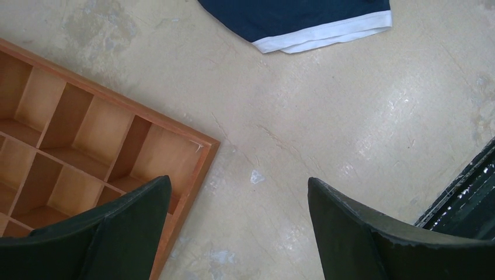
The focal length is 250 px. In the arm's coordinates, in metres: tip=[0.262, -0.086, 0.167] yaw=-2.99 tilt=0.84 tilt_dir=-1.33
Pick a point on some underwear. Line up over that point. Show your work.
Underwear: at (291, 26)
Where the gripper would land: (257, 161)
Error right in the image ≈ 0.040 m
Error up in the image ≈ 0.158 m
Image right, in the arm's axes = (cos(yaw), sin(yaw)) = (cos(-2.99), sin(-2.99)) = (-0.989, -0.151)
Image up, in the arm's axes = (-sin(yaw), cos(yaw)) = (0.151, -0.989)
Move = error right × image right + error up × image up = 0.040 × (-0.989, -0.151) + 0.158 × (0.151, -0.989) = (-0.016, -0.162) m
New position = tip + move = (0.262, -0.086) + (-0.016, -0.162) = (0.246, -0.248) m
Length of the move = √((-0.016)² + (-0.162)²) = 0.163 m
Lined up to begin with (within 0.02 m)? 0.163 ≥ 0.02, so no
